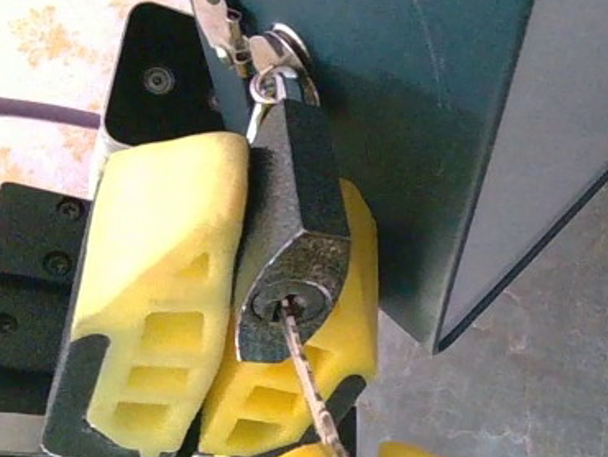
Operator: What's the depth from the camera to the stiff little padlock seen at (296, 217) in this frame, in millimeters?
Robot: The camera is 87 millimeters from the stiff little padlock seen at (296, 217).
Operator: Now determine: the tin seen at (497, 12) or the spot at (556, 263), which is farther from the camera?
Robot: The spot at (556, 263) is the farther one.
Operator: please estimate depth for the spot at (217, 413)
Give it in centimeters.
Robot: 12.4 centimeters or so.
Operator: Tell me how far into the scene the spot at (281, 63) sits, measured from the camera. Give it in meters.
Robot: Roughly 0.117 meters.
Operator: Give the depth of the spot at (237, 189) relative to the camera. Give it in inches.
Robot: That's 3.9 inches.
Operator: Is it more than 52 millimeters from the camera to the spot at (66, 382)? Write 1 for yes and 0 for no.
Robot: 1
